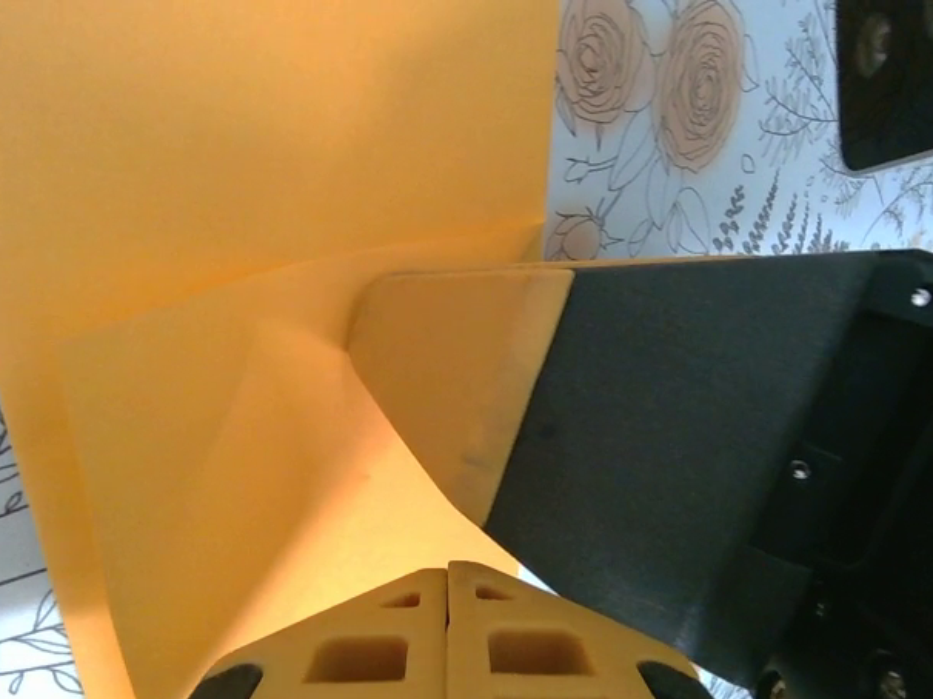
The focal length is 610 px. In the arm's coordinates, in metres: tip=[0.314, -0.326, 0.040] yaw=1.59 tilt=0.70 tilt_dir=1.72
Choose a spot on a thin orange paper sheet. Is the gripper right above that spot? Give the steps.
Thin orange paper sheet: pixel (156, 153)
Going straight down, the gripper lands at: (345, 511)
Error right in the picture ~ -0.023 m
Error up in the picture ~ 0.065 m
Picture right, in the arm's axes = (cos(yaw), sin(yaw)) = (cos(1.59), sin(1.59)) = (-0.019, 1.000)
Picture up, in the arm's axes = (-sin(yaw), cos(yaw)) = (-1.000, -0.019)
Move = error right * picture right + error up * picture up = -0.023 * (-0.019, 1.000) + 0.065 * (-1.000, -0.019) = (-0.065, -0.024) m
New position = tip + move = (0.314, -0.326) + (-0.065, -0.024) = (0.249, -0.350) m
Length of the move = sqrt((-0.065)**2 + (-0.024)**2) = 0.069 m
Lined up (within 0.02 m)? 0.069 >= 0.02, so no
